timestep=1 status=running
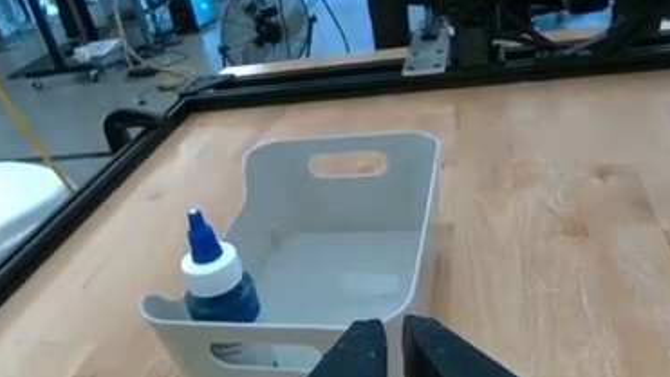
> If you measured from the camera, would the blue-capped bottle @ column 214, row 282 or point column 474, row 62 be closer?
blue-capped bottle @ column 214, row 282
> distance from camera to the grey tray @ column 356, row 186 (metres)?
0.446
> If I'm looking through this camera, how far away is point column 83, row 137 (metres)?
3.065
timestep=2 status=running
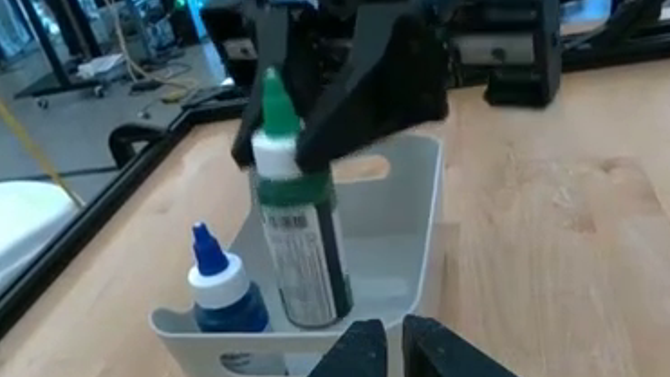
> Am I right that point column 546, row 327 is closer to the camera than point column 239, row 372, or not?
no
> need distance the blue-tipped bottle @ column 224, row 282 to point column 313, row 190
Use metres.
0.070
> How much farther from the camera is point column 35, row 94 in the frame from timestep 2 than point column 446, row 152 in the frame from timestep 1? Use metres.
3.579
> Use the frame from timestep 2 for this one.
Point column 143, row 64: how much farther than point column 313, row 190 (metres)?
4.094
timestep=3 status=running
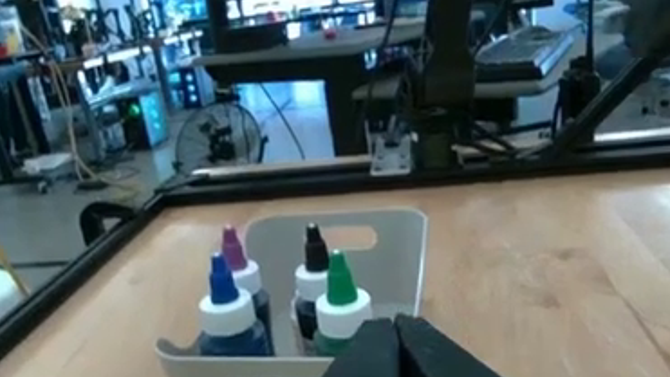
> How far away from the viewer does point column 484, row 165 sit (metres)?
0.738
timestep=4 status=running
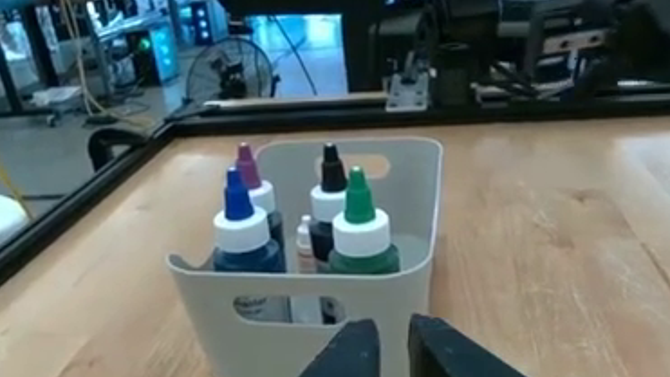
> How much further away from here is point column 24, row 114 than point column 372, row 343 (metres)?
3.873
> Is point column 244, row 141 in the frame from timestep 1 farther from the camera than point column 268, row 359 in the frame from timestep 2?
yes
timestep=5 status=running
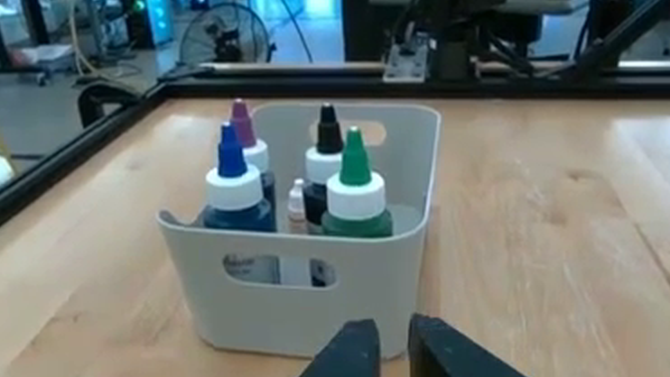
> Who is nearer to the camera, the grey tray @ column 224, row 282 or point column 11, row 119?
grey tray @ column 224, row 282
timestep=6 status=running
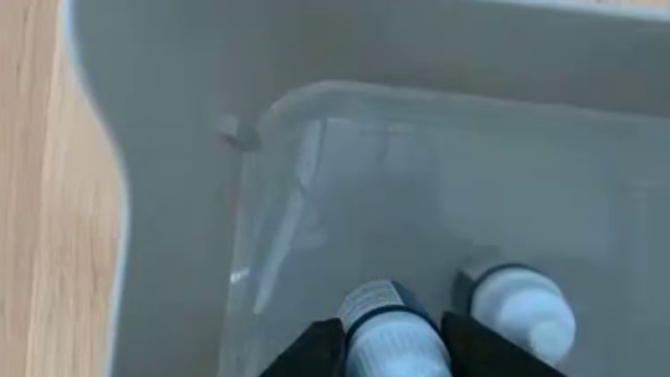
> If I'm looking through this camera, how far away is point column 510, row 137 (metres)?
0.141
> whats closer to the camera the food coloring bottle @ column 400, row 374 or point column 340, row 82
food coloring bottle @ column 400, row 374
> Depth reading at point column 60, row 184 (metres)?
0.150
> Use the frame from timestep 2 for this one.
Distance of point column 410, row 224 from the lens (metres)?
0.447
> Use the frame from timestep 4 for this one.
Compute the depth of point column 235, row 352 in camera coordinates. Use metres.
0.303
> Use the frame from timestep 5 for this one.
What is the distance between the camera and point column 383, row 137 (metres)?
0.444
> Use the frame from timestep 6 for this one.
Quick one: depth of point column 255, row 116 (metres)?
0.139
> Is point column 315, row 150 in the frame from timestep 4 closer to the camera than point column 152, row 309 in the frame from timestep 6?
no
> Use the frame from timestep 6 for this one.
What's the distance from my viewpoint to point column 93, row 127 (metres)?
0.150
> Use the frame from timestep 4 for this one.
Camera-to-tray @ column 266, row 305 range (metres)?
0.294
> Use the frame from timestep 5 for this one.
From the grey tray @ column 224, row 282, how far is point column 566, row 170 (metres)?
0.349
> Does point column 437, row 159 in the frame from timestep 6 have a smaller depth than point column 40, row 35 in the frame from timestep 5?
yes
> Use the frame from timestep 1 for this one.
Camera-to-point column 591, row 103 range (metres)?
0.614
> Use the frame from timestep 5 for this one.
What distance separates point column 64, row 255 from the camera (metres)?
0.427
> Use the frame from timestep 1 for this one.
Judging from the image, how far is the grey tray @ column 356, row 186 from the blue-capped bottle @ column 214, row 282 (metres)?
0.193
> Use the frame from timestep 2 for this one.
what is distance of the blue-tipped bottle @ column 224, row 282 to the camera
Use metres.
0.276
